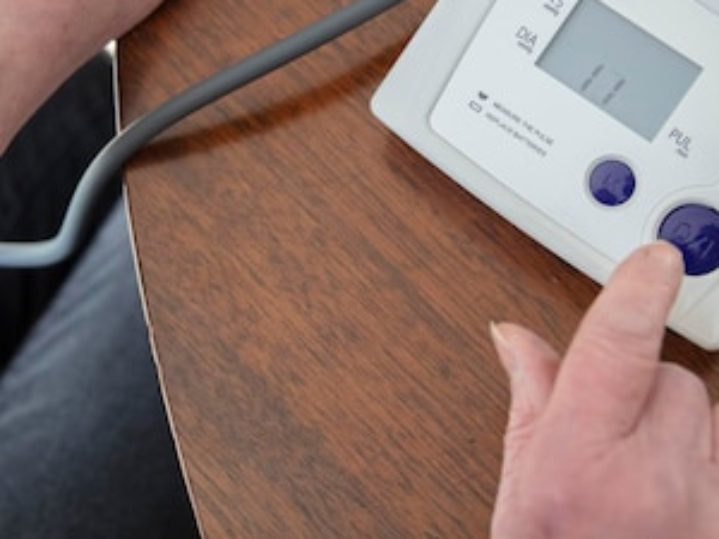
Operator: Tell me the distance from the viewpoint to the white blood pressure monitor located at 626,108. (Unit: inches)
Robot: Approximately 27.0 inches.
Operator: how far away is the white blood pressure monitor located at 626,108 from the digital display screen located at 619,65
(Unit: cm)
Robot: Estimated: 1.5 centimetres.
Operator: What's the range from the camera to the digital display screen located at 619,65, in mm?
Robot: I'd estimate 685 millimetres.
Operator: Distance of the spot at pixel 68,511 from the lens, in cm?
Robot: Approximately 84.7 centimetres.
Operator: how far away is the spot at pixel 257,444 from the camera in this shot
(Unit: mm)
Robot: It's roughly 690 millimetres from the lens.
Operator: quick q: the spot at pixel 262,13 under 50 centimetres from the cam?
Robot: nope
